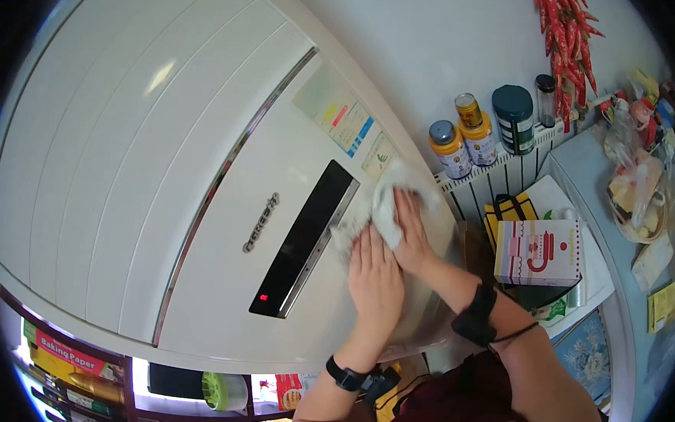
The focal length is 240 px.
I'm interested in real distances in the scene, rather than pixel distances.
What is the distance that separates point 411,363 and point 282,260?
3.357 ft

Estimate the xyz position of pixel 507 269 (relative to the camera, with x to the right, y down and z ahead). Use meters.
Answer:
(0.379, 0.128, 0.417)

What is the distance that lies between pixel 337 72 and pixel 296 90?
0.218ft

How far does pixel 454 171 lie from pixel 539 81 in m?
0.43

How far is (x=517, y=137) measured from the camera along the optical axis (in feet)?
1.72

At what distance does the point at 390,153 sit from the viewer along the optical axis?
34.0cm

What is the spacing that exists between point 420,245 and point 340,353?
7.80 inches

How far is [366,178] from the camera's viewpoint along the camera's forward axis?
31.9cm

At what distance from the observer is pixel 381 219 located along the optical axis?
0.30m

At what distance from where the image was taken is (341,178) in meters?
0.29

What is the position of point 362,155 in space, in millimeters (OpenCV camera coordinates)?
(32, -73, 302)

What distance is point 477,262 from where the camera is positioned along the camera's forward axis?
2.807ft

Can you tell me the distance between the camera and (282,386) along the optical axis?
569mm

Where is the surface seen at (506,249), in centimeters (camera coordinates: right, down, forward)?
(38.8, 8.4, 43.7)

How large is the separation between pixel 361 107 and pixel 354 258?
202 millimetres

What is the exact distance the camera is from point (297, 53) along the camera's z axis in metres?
0.21

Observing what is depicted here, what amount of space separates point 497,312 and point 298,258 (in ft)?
0.97

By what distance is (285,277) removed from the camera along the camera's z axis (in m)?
0.28
